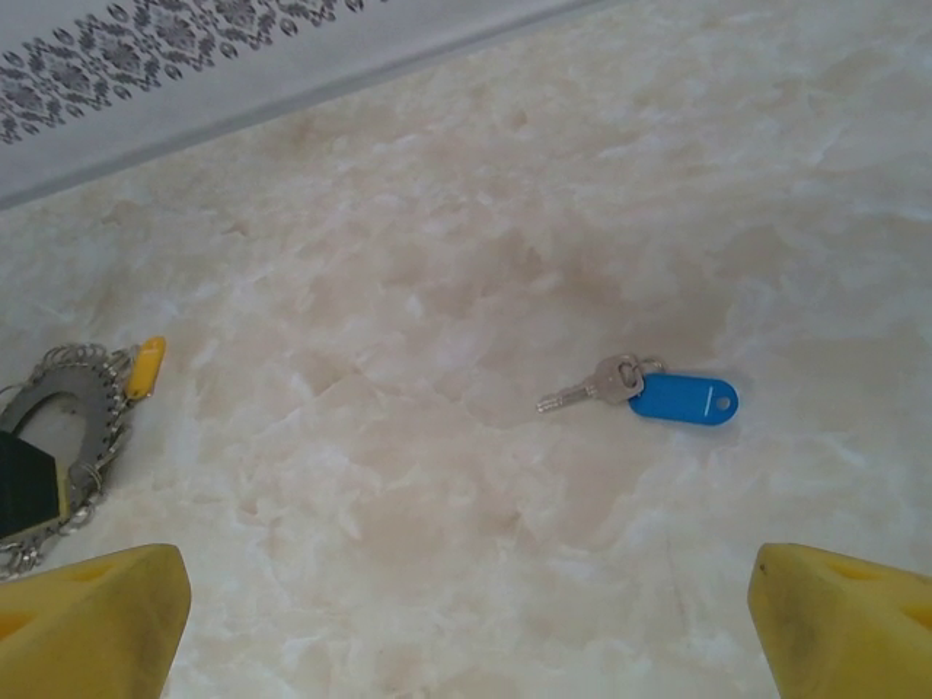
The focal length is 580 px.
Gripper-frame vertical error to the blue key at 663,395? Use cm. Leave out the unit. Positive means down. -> 5.8
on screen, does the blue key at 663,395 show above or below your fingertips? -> above
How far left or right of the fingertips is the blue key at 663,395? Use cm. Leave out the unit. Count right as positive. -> 9.0
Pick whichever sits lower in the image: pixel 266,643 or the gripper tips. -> pixel 266,643
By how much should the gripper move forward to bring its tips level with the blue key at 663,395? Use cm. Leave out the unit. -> 15.9
